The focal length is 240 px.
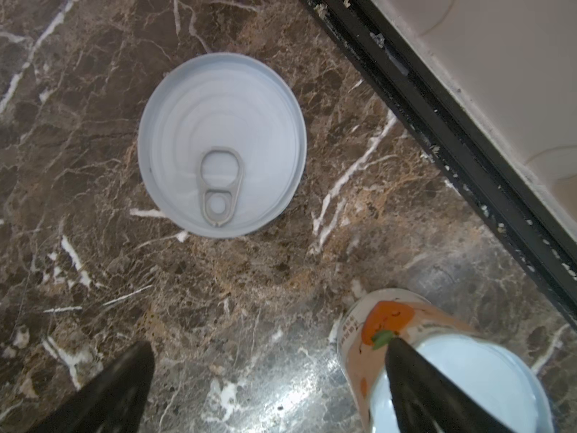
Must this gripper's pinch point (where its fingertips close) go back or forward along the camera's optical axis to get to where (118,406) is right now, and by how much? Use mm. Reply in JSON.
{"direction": "back", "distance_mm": 22}

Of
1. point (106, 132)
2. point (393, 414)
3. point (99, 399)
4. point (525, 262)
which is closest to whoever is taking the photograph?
point (99, 399)

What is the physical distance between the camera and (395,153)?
168 millimetres

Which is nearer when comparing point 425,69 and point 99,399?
point 99,399

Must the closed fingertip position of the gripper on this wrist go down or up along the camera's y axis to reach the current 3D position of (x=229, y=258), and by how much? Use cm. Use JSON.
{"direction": "up", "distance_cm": 2.2}

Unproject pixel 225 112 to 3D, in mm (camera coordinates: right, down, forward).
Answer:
(-31, -48, 116)

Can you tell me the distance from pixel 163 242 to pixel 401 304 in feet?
0.52

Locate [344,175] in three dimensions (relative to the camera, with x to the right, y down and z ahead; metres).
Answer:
(0.037, -0.026, 0.168)

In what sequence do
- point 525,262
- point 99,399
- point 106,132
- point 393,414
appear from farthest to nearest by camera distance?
point 525,262, point 106,132, point 393,414, point 99,399

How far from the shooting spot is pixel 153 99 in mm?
108

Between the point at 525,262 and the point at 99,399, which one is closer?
the point at 99,399

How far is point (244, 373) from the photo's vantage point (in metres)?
0.17

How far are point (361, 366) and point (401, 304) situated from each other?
0.04m

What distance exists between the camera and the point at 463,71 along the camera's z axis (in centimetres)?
20.5

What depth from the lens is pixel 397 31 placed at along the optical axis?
0.706 feet

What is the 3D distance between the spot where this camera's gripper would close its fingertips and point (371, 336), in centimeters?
6.7

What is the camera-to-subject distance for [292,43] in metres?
0.17

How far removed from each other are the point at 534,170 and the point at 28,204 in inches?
15.69

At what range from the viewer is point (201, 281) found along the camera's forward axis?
0.550ft

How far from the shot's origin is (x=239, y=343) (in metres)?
0.17

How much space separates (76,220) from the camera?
16.5cm

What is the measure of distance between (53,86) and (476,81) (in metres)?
0.32

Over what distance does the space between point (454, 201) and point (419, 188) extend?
24mm

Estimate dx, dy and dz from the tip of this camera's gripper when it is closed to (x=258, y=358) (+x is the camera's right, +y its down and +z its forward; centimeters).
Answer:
(-1.2, 4.4, 7.6)

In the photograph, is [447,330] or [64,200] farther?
[64,200]

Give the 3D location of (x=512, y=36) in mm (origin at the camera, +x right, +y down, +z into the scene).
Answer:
(141, -108, 166)

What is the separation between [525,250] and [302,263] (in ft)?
0.55
